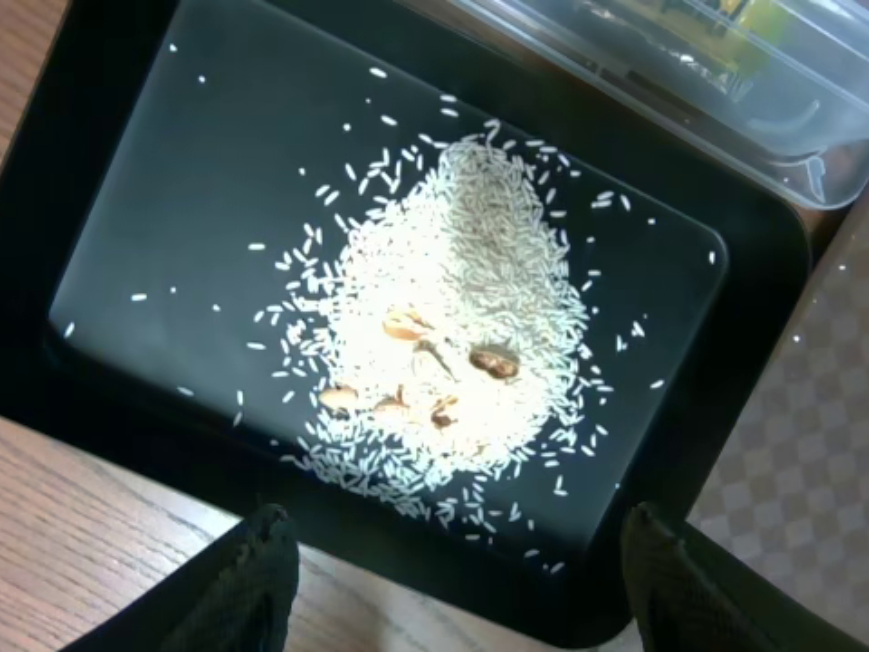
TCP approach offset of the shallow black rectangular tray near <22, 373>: 122 millimeters
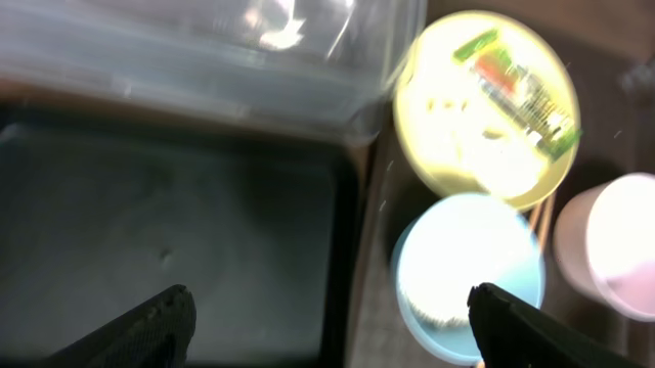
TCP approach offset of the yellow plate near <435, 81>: 250 millimeters
